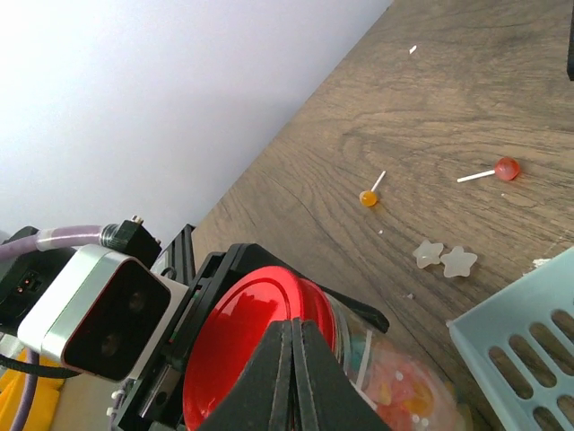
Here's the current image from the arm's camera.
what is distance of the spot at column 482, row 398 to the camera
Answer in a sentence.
The depth is 6.6 in.
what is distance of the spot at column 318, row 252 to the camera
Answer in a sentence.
The depth is 13.0 in.
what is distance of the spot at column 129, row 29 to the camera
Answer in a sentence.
The depth is 21.5 in.
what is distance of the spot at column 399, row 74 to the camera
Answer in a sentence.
The depth is 16.5 in.
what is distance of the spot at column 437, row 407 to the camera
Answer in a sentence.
The depth is 5.2 in.
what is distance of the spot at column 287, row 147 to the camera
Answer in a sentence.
The depth is 21.4 in.
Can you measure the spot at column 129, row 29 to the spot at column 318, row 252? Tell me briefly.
About 18.9 in, straight-line.
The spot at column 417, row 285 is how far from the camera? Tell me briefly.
Roughly 9.1 in.
